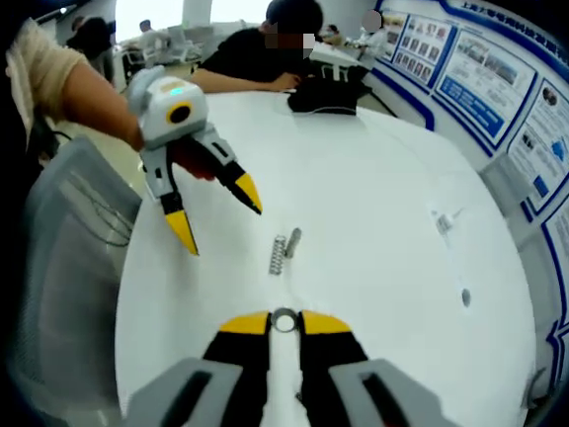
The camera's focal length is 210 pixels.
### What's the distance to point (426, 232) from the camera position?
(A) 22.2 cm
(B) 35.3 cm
(B)

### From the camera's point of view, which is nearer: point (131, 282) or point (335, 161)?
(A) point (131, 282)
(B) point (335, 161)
(A)

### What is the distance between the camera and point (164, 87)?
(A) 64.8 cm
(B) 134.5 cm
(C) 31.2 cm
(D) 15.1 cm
(D)

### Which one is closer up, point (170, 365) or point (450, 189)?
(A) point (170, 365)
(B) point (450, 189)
(A)

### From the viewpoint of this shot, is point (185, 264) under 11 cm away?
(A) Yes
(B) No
(B)

